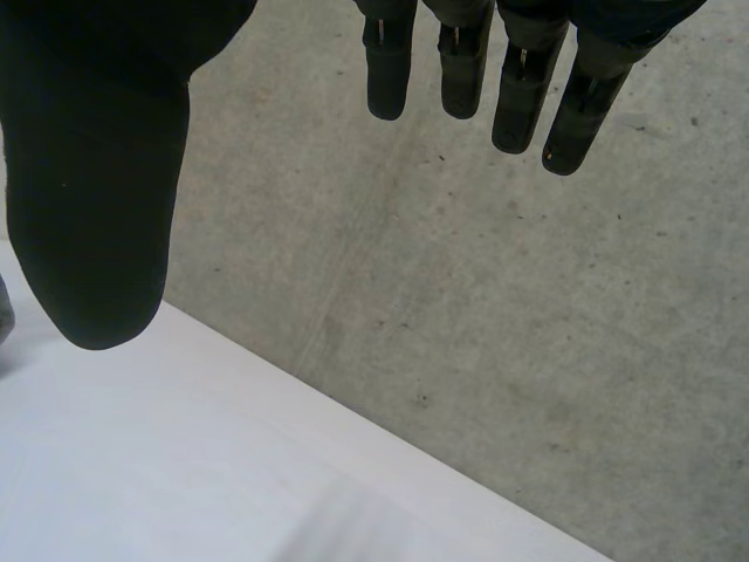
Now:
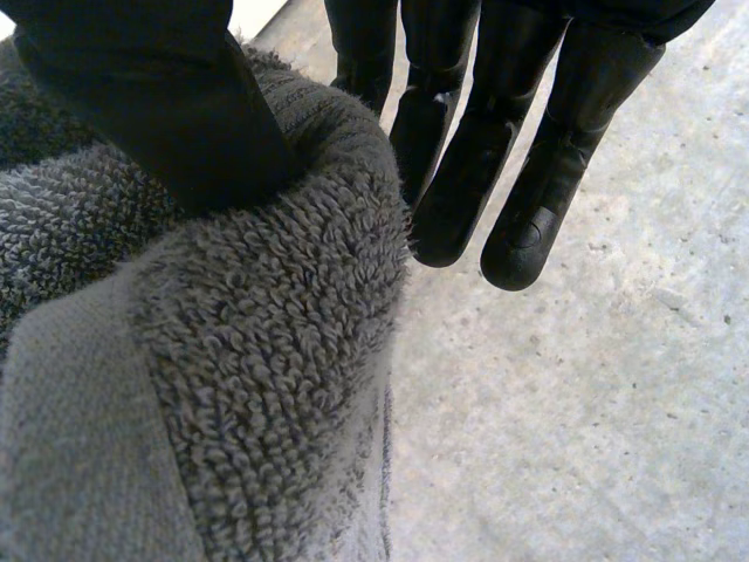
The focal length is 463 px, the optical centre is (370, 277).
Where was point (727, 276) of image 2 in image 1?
[686, 77]
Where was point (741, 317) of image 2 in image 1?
[708, 114]
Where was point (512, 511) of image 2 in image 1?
[535, 368]
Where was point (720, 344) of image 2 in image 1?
[693, 149]
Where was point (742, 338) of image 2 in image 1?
[713, 135]
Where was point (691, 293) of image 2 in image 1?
[653, 106]
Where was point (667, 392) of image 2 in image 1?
[652, 213]
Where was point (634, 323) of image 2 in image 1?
[605, 156]
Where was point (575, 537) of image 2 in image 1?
[598, 373]
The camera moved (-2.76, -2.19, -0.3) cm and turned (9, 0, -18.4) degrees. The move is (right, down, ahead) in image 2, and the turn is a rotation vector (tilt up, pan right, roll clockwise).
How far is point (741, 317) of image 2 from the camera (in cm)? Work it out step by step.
Match in image 1: (708, 114)
Lens distortion: small
Corrected for the turn = (708, 114) rotated by (-9, 0, 18.4) degrees = (722, 301)
Parallax in x = 722 − 741 = -19 px
Pixels from centre = 722 − 370 = 352 px
Depth = (focal length × move right − pixels from centre × move ahead) ÷ parallax = (463 × (-2.76) − 352 × (-0.3)) ÷ (-19) = (-1277.88 − (-105.6)) ÷ (-19) = -1172.28 ÷ (-19) = 61.7 cm
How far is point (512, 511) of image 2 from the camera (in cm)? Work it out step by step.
Match in image 1: (535, 368)
Lens distortion: small
Corrected for the turn = (535, 368) rotated by (-9, 0, 18.4) degrees = (493, 497)
Parallax in x = 493 − 512 = -19 px
Pixels from centre = 493 − 370 = 123 px
Depth = (focal length × move right − pixels from centre × move ahead) ÷ parallax = (463 × (-2.76) − 123 × (-0.3)) ÷ (-19) = (-1277.88 − (-36.9)) ÷ (-19) = -1240.98 ÷ (-19) = 65.3 cm
